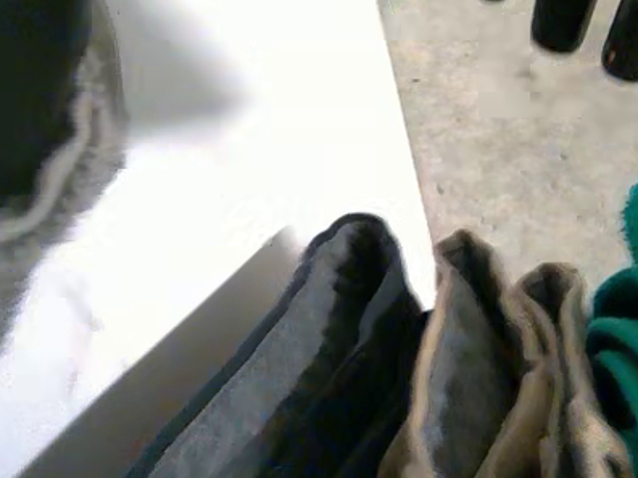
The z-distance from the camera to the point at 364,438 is 6.5 inches.
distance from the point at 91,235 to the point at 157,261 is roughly 1.1 inches
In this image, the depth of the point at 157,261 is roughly 8.4 inches.
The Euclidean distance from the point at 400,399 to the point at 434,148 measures 15.0 inches.
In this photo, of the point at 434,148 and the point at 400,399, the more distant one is the point at 434,148.
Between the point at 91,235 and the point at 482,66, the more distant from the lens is the point at 482,66.
